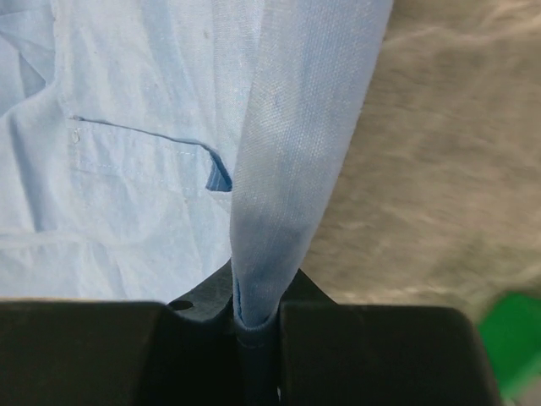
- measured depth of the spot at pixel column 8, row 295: 28 centimeters.
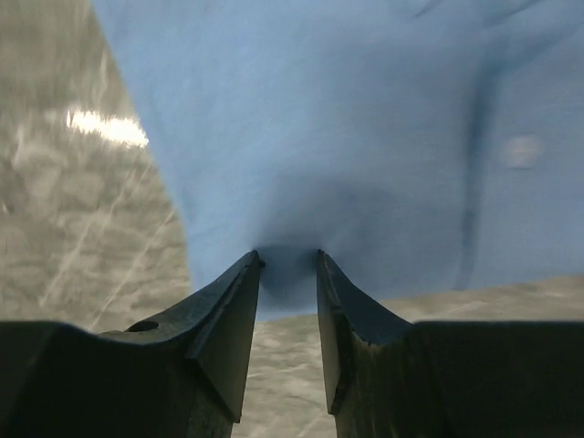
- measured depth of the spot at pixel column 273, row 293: 19 centimeters.
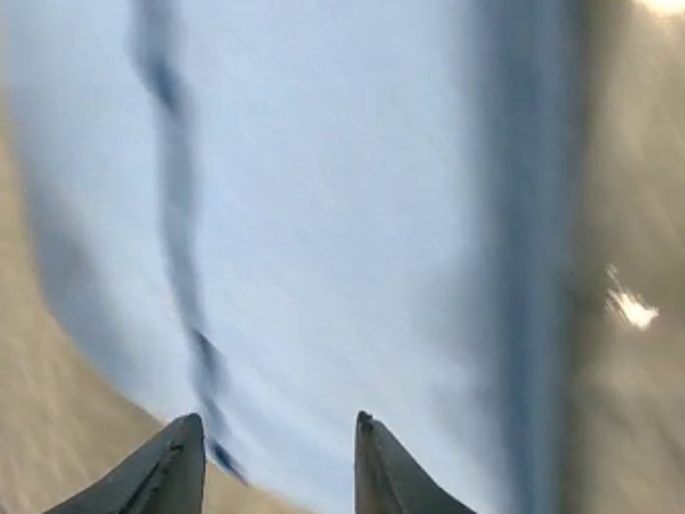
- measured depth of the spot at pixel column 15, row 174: 43 centimeters.
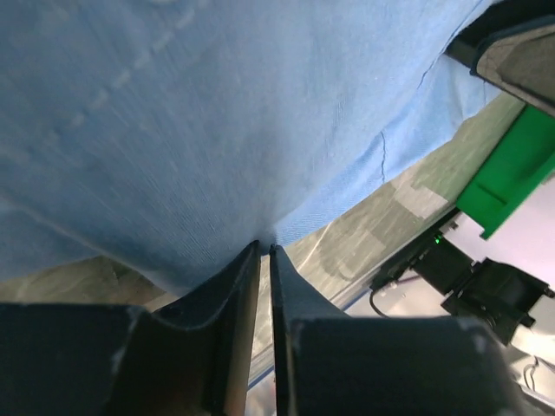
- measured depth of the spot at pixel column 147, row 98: 7 centimeters.
